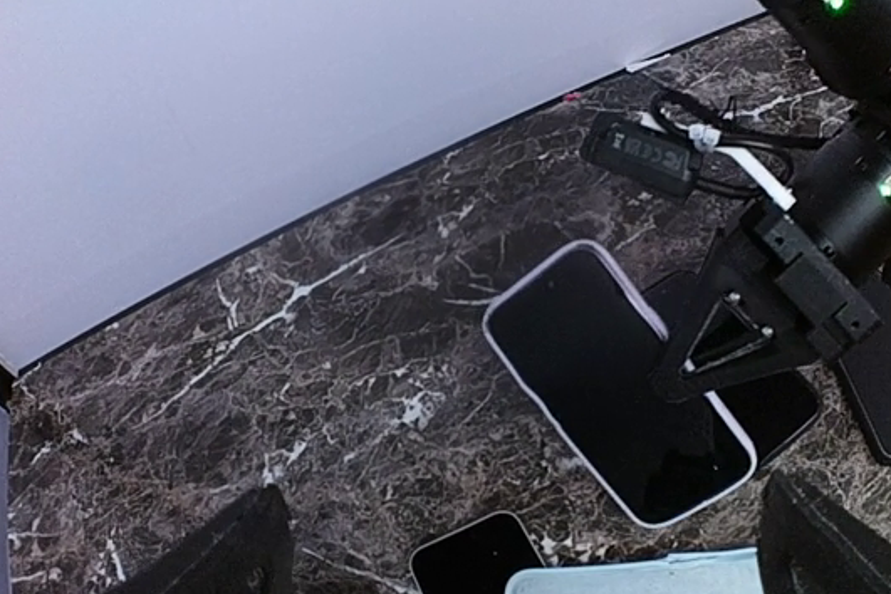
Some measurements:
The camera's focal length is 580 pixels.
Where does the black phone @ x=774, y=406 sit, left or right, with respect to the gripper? right
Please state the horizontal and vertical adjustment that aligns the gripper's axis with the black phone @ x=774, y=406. right 160 millimetres; down 154 millimetres
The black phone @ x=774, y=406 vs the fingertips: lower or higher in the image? higher
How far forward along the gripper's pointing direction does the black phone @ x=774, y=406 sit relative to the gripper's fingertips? around 187 millimetres
